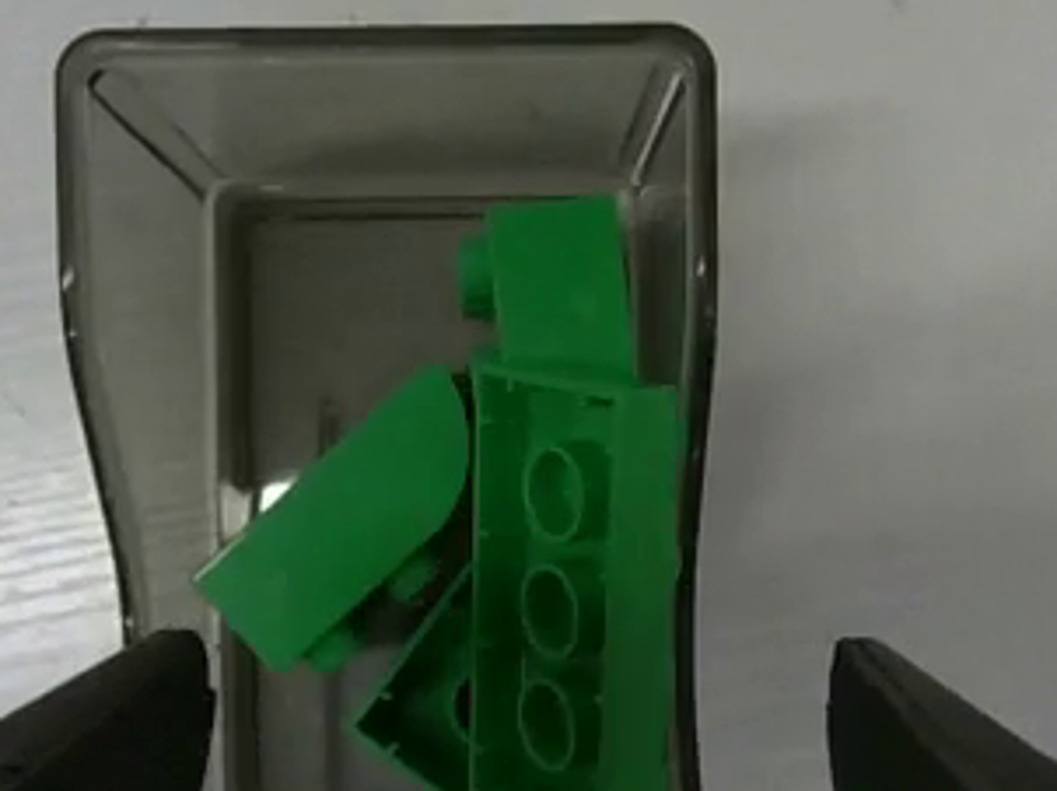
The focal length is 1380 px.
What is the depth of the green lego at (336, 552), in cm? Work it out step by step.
Physical size ≈ 4.1 cm
Edge pixels: (244, 638), (468, 431)
Size in the image = sqrt((468 - 244)^2 + (638 - 431)^2) = 305 px
Distance from the camera = focal length * physical size / size in the image = 1380 * 4.1 / 305 = 18.6 cm
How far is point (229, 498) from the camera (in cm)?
22.6
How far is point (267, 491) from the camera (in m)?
0.227
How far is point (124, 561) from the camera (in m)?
0.184
